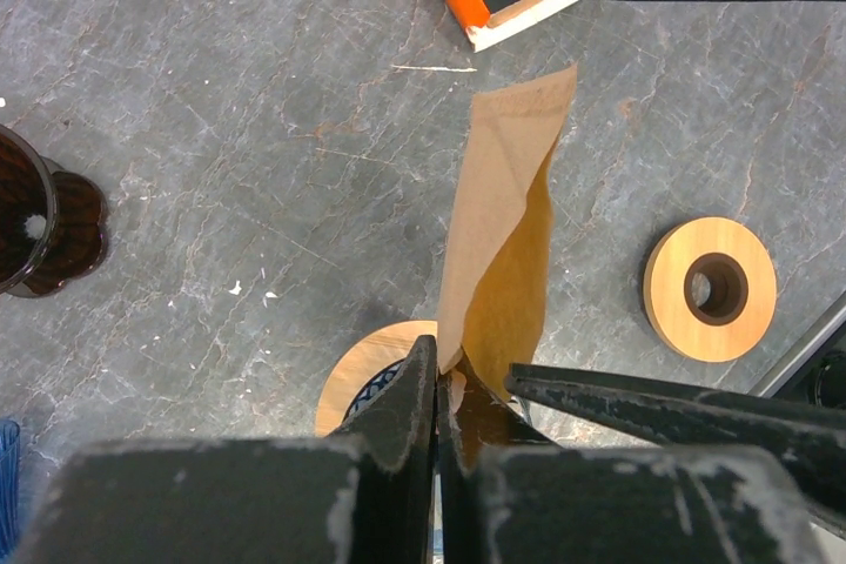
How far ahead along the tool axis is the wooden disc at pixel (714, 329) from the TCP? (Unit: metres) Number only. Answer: 0.154
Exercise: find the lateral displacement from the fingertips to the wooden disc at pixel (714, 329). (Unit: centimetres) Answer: 22.7 to the right
